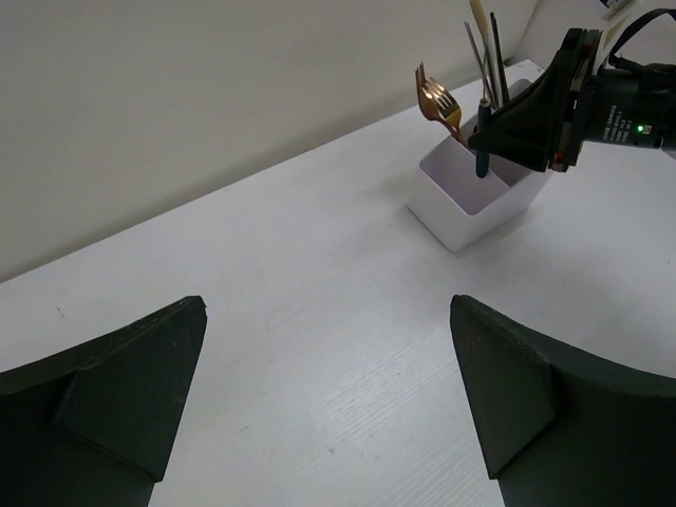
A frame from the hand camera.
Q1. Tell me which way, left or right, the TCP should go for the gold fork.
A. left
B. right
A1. B

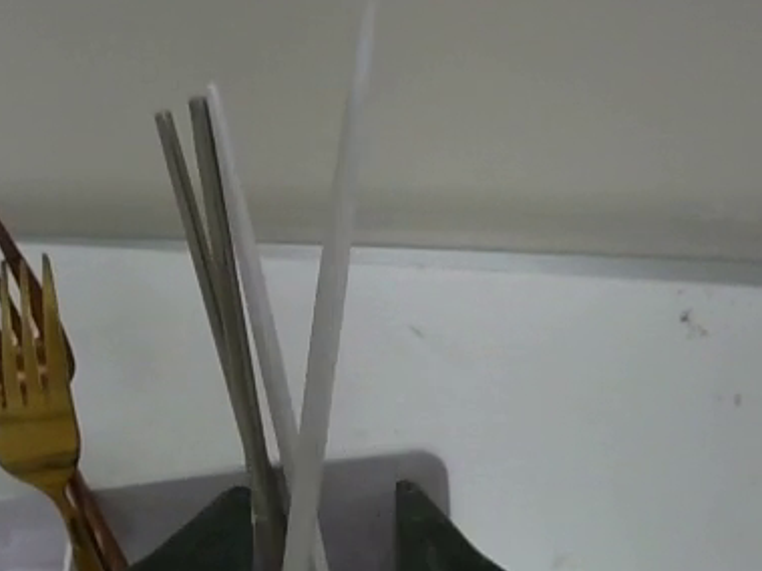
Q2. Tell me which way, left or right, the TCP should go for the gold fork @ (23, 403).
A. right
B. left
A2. B

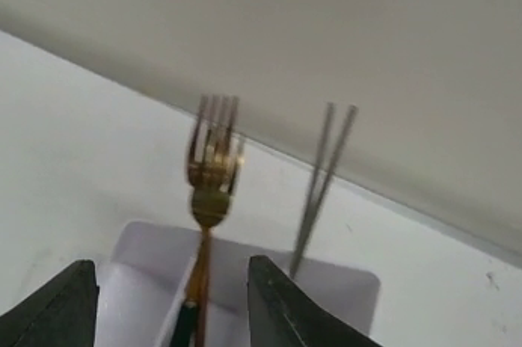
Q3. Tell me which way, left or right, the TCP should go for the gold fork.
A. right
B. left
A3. A

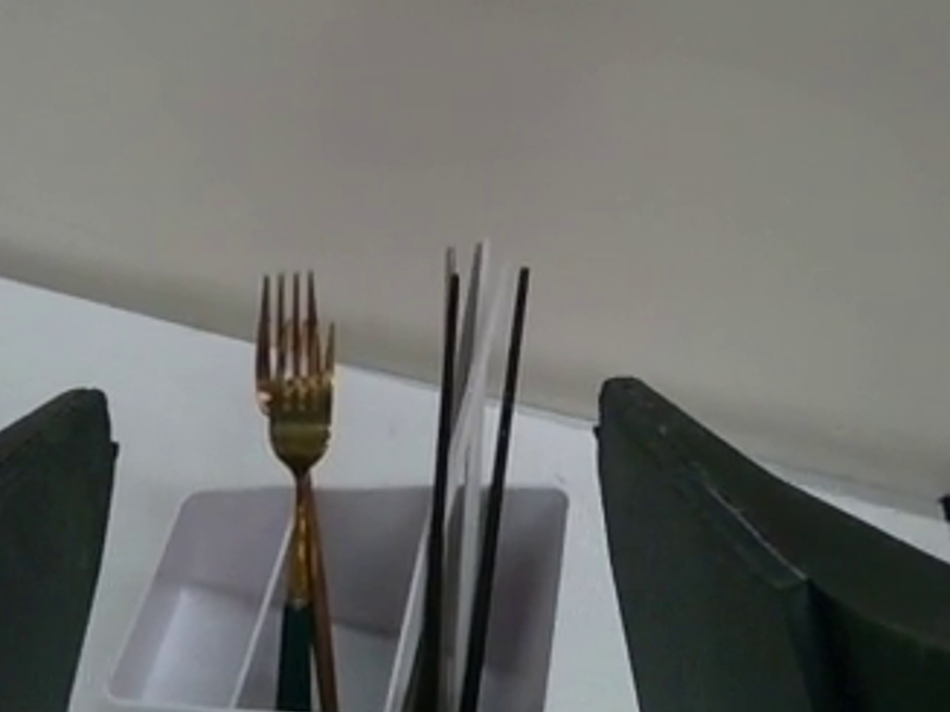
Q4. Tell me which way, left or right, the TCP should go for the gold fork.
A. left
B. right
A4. A

